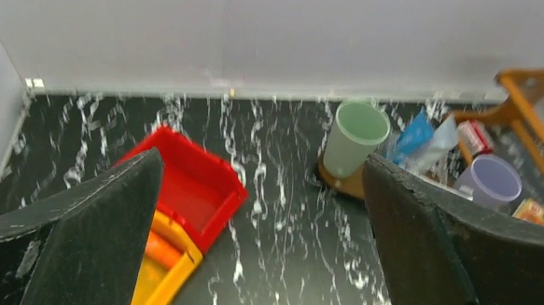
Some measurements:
Query: How far in front of the end effector tip, along its axis, is the orange tube?
Result: About 101 millimetres.
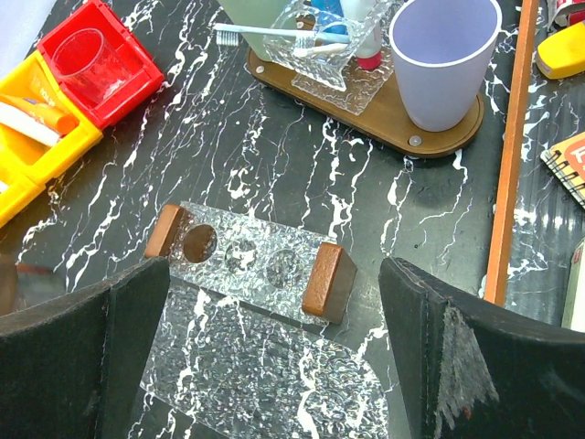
Query: How far in front of the end effector tip, along its axis, is the wooden tray @ (385, 121)?
Result: About 236 millimetres.
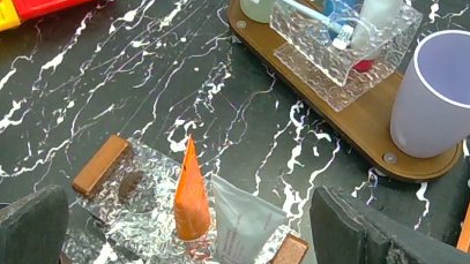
Query: How far in front of the end effector tip, along its axis, is the wooden tray @ (363, 121)?
Result: About 219 millimetres.
